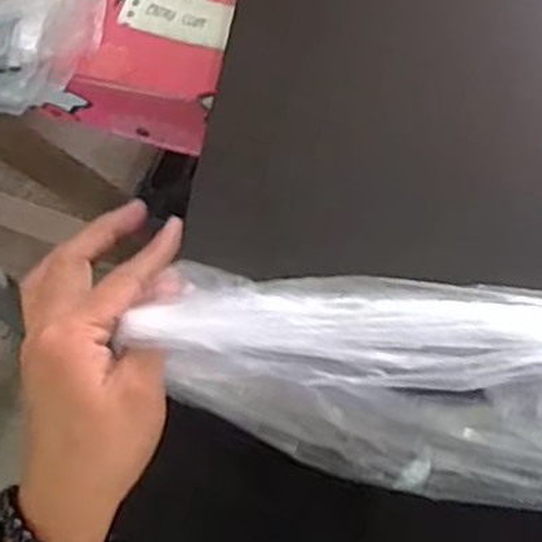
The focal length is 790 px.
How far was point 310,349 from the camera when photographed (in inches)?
12.89

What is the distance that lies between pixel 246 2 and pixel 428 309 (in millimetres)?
216

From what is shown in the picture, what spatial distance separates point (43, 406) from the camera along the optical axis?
1.105ft

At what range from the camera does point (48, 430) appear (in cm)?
33.5

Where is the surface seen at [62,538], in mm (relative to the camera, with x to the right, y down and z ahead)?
(-80, 103, 334)

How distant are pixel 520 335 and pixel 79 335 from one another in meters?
0.181

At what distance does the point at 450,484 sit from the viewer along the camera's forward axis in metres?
0.384

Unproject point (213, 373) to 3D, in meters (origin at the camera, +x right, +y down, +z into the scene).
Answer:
(-0.026, 0.046, 0.378)

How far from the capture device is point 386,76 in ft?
1.405

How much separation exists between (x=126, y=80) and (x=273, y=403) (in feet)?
0.690

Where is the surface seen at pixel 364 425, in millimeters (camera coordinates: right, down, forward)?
(44, 70, 372)

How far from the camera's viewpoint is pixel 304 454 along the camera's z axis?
0.392m

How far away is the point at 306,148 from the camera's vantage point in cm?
43.1

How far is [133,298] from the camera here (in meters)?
0.359

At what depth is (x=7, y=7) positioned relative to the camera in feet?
1.458
